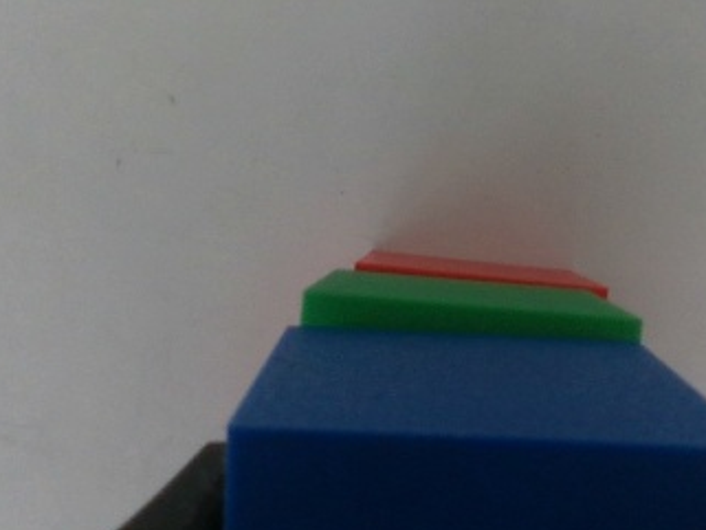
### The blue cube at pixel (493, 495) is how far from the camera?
Estimated at 101 mm.

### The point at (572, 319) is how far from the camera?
Estimated at 168 mm.

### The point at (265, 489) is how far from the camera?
Estimated at 99 mm.

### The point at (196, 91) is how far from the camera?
Estimated at 242 mm.

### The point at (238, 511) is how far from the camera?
Estimated at 98 mm.

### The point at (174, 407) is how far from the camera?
Estimated at 244 mm.

